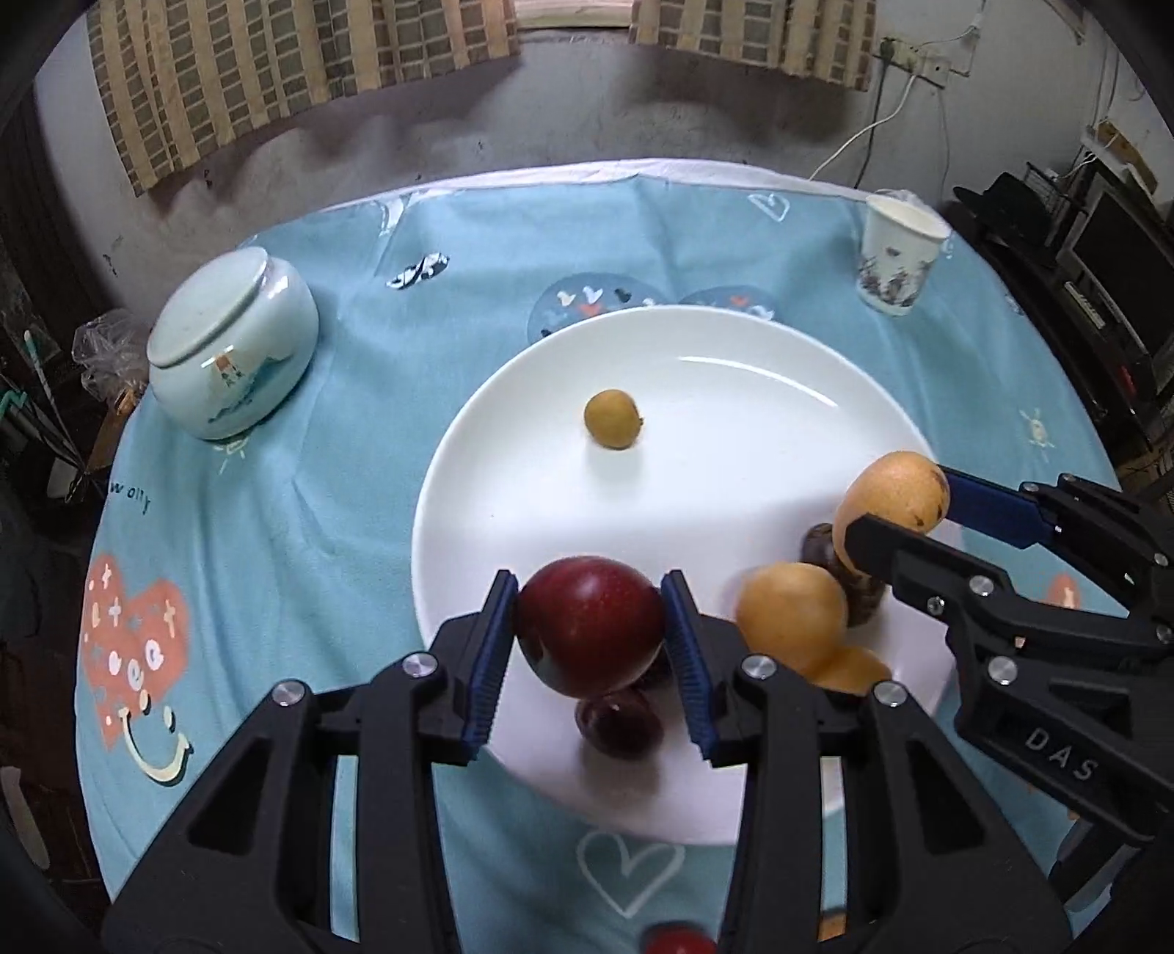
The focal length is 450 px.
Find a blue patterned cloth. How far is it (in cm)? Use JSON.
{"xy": [293, 514], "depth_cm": 20.5}
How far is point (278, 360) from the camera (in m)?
0.22
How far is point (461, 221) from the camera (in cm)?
33.6
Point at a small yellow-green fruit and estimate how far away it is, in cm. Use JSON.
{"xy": [615, 419], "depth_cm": 21.2}
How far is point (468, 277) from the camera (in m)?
0.30
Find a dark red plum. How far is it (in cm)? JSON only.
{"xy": [590, 634], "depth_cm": 10.1}
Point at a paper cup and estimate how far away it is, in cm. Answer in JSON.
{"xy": [899, 253], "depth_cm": 24.4}
